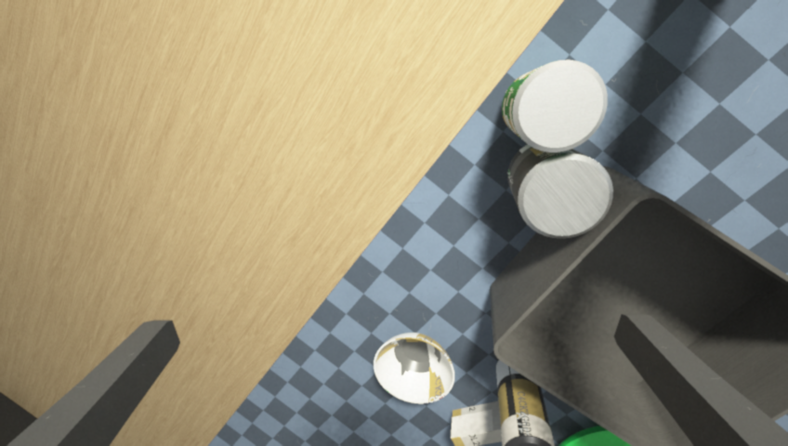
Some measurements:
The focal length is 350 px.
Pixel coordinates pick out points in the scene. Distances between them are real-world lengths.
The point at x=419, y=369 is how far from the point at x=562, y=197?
Roughly 13.2 in
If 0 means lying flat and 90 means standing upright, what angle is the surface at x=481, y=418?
Roughly 90 deg
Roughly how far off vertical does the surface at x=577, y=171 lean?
Roughly 90 deg
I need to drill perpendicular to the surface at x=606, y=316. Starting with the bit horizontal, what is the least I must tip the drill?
Roughly 90 deg
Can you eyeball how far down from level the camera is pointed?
Roughly 67 deg
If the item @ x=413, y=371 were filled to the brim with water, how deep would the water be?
Roughly 1.8 in
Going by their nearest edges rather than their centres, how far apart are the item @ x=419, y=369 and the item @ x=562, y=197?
Roughly 8.0 in
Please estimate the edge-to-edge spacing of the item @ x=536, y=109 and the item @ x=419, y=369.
Roughly 10.5 in
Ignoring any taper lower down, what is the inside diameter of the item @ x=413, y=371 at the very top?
Roughly 4.1 in
